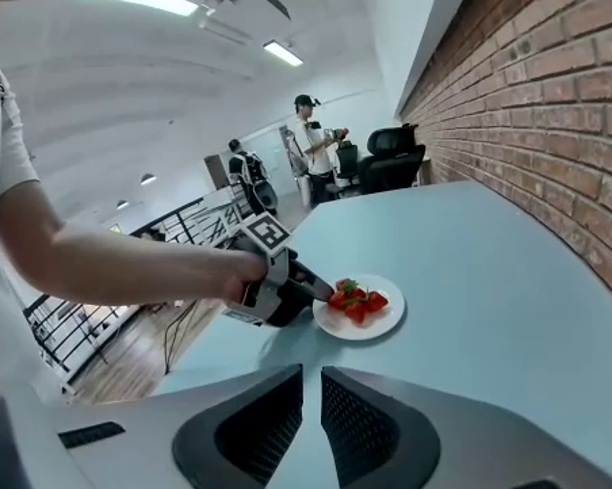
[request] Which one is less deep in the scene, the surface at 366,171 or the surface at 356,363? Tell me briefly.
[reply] The surface at 356,363 is closest.
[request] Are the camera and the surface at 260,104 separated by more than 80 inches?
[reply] Yes.
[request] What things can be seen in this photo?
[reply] A white plate of red fruit, a table, a hand-held gripper with a square marker, an arm, office chairs, people in the background, a railing and a brick wall.
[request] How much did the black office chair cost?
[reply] The photo doesn't show what the chair cost, so I can't tell.
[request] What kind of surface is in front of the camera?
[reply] A light blue tabletop
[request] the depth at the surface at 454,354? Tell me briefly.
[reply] Roughly 7.9 inches.
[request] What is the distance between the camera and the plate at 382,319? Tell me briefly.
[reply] Depth: 11.1 inches.
